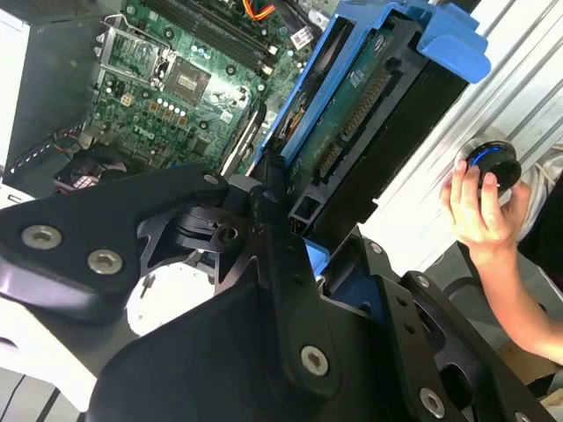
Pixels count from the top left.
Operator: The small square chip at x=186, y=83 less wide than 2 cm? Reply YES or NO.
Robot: NO.
